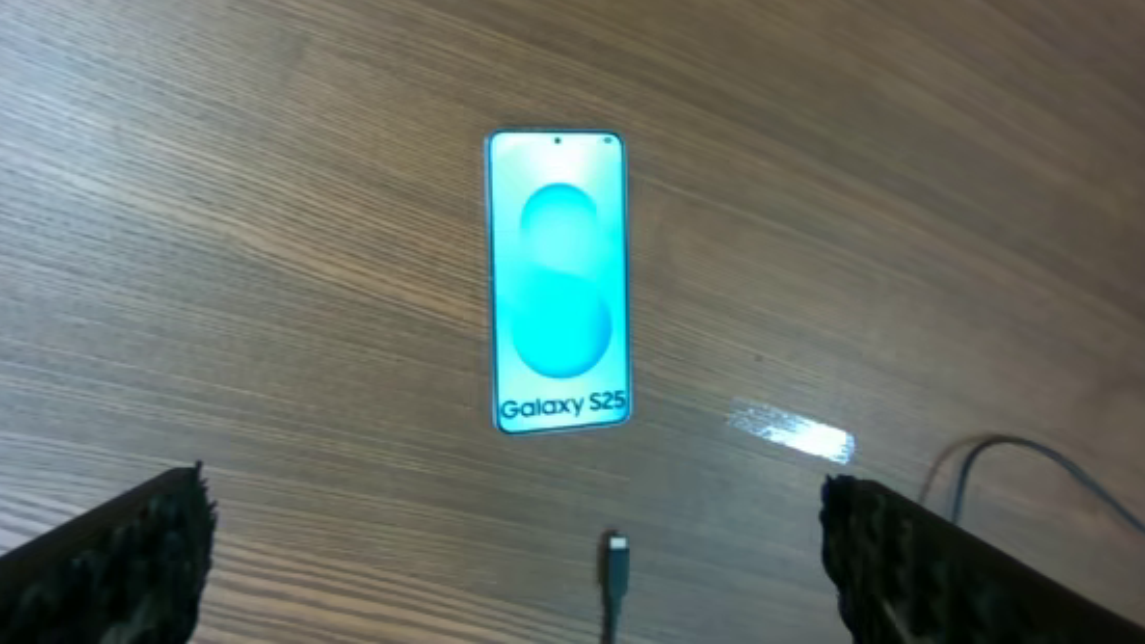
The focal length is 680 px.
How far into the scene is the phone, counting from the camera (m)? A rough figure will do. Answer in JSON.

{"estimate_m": 0.32}

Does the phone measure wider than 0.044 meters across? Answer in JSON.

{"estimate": true}

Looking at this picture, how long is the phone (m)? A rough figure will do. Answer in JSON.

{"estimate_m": 0.14}

